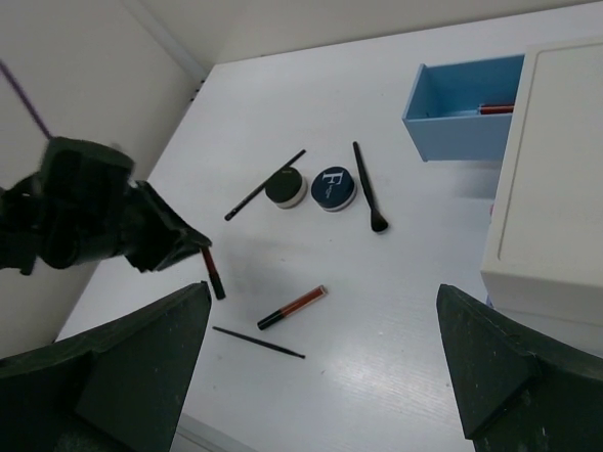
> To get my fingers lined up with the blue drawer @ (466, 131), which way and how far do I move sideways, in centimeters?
Maybe 13cm right.
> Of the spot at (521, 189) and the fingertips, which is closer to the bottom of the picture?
The fingertips are nearer the bottom of the picture than the spot at (521, 189).
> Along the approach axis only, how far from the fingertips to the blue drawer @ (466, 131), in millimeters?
About 248mm along the axis.
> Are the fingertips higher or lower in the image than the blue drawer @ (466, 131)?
The fingertips are lower in the image.
